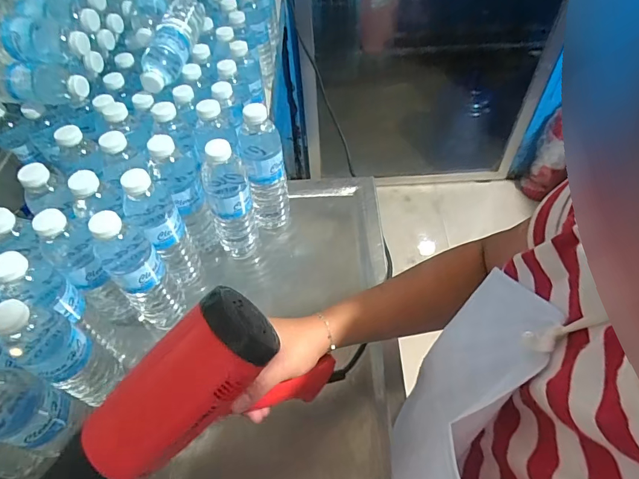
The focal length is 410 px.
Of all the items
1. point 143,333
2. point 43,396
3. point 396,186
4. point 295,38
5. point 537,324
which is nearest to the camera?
point 537,324

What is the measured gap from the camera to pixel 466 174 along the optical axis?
1975 mm

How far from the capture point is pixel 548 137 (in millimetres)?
1707

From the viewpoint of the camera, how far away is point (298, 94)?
1645 millimetres

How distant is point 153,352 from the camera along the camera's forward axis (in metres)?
0.30

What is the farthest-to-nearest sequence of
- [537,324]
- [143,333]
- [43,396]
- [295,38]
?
1. [295,38]
2. [143,333]
3. [43,396]
4. [537,324]

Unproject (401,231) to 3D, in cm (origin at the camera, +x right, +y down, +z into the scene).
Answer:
(37.5, -3.4, 189.6)

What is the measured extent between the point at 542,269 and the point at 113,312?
1.746 ft

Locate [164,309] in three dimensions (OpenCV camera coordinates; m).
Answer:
(-0.213, 0.097, 0.558)

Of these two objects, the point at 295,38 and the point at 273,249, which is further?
the point at 295,38

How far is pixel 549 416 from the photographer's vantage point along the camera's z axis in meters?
0.21

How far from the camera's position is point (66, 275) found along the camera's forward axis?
18.43 inches

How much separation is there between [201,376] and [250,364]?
3.5 cm

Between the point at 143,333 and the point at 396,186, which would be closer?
the point at 143,333

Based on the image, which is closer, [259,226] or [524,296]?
[524,296]

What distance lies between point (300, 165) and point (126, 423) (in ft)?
5.79

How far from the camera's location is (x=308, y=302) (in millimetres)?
605

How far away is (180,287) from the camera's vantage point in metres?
0.60

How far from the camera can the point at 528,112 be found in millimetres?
1713

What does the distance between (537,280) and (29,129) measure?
0.75 meters

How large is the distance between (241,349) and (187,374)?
0.129 ft

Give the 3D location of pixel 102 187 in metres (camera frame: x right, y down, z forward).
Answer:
(-0.262, -0.063, 0.487)

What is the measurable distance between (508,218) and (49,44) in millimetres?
1912
